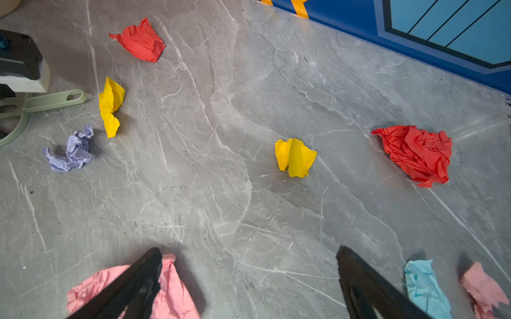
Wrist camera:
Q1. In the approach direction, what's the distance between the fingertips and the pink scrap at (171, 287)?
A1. around 45 mm

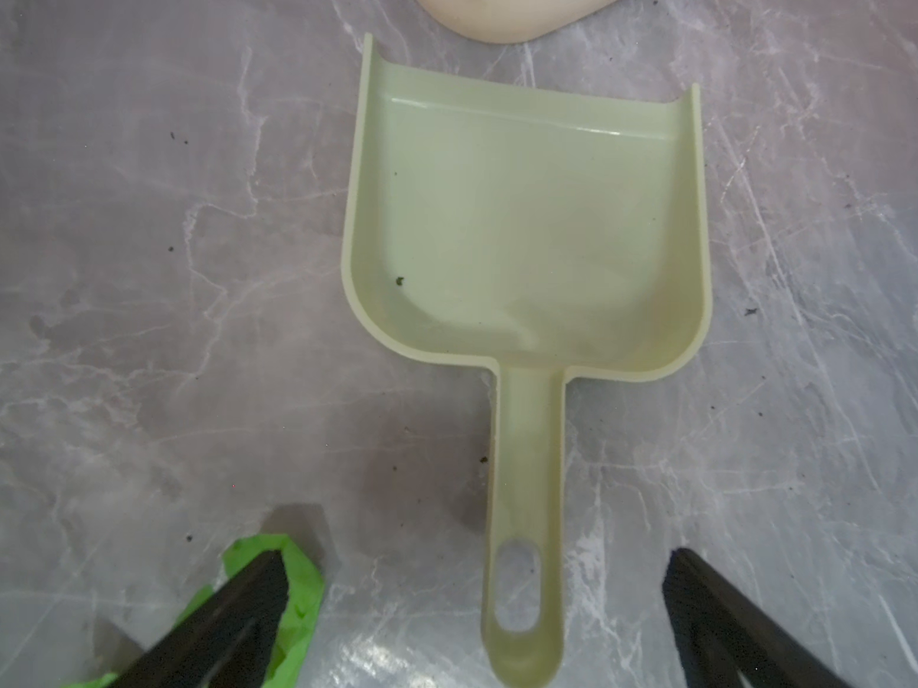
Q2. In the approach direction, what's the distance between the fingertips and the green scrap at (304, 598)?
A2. around 14 mm

